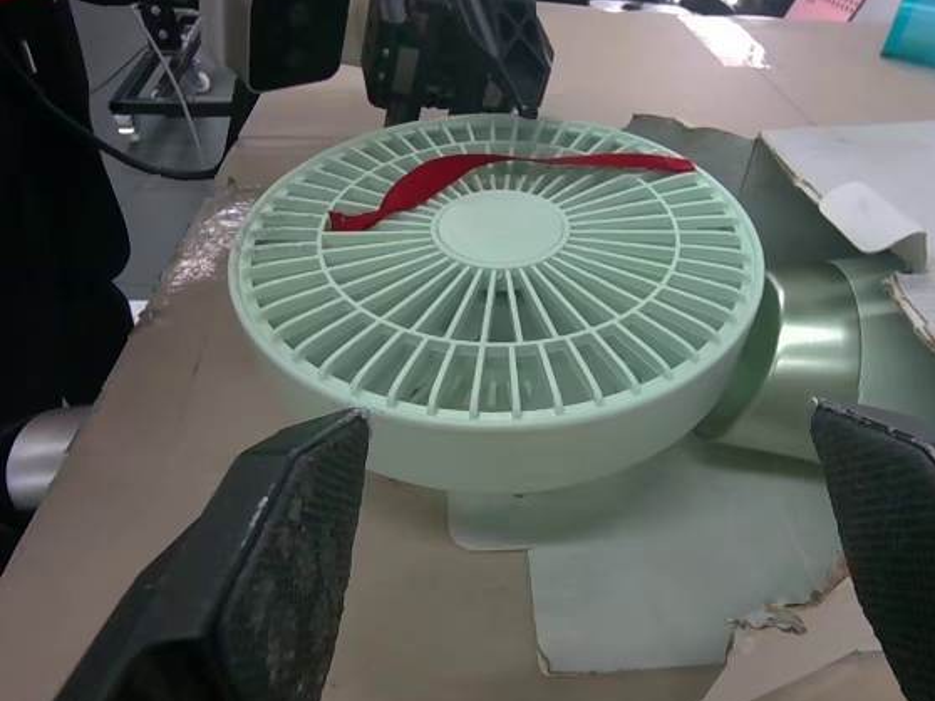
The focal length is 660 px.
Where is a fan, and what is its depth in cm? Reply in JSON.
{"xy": [533, 327], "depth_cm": 15.3}
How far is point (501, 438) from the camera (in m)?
0.131
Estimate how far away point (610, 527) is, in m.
0.193
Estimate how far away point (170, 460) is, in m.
0.203
